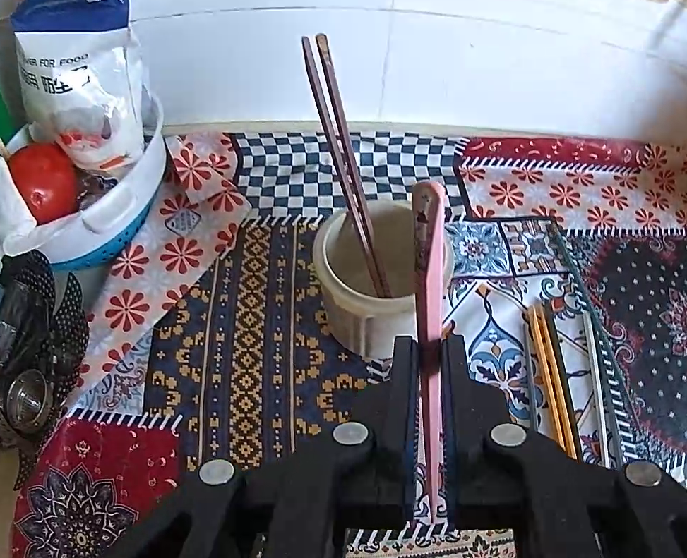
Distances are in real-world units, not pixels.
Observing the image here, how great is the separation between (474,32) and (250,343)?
13.15 inches

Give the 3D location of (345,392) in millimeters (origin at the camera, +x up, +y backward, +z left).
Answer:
(-86, -322, 0)

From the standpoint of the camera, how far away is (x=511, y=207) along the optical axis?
0.424 m

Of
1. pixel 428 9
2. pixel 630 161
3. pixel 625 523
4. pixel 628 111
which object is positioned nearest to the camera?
pixel 625 523

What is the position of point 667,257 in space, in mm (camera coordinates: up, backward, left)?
(17, -388, -359)

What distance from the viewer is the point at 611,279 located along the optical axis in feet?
1.227

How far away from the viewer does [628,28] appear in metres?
0.304

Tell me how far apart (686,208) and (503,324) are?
341 millimetres

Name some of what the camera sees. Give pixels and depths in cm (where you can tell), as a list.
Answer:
- patterned cloth [678, 323]: 34.3 cm
- pink chopstick [432, 323]: 11.9 cm
- white cup [361, 295]

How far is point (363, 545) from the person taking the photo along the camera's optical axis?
0.260m

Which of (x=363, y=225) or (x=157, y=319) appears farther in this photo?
(x=157, y=319)

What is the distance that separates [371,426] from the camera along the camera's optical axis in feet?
0.279

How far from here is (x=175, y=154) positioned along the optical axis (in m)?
0.376

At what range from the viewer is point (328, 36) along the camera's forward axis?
34.7cm

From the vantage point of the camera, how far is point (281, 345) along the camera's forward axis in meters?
0.343

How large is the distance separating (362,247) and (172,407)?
0.636ft

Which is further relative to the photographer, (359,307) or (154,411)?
(154,411)

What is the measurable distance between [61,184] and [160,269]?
120mm
